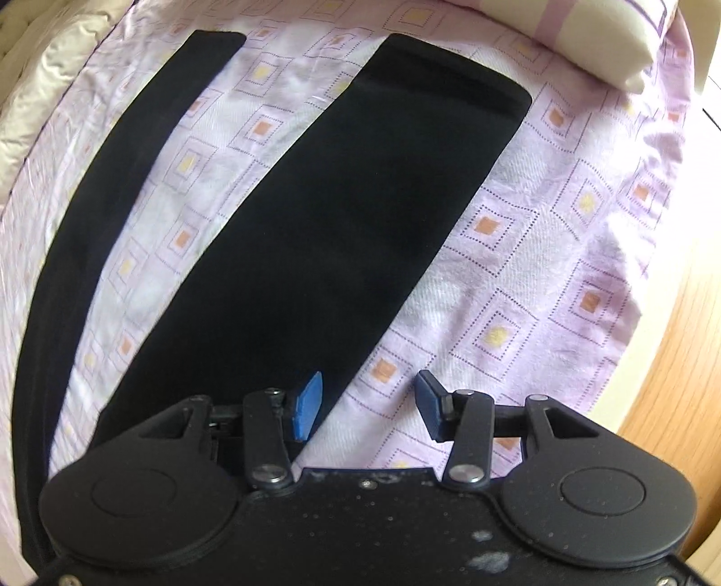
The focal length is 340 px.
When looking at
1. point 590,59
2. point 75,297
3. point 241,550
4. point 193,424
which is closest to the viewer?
point 241,550

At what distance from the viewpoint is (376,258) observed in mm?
178

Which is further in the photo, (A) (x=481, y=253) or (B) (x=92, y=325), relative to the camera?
(B) (x=92, y=325)

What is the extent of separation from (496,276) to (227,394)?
164mm

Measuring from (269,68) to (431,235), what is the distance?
0.644ft

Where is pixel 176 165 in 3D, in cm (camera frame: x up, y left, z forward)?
(11.2, 14.9, 21.9)

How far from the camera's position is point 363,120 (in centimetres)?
18.6

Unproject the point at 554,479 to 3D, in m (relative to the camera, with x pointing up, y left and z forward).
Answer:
(-0.034, -0.037, 0.052)

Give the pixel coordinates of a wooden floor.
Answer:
(676,360)

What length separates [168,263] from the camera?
208 mm

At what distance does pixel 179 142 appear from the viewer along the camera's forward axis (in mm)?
221

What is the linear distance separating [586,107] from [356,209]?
0.561 ft

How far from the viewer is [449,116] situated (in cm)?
17.6

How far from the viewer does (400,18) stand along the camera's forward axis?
0.648ft

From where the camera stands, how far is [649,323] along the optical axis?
0.156m

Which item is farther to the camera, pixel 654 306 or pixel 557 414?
pixel 654 306

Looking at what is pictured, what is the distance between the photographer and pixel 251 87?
0.216 m

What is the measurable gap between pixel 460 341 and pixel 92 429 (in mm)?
301
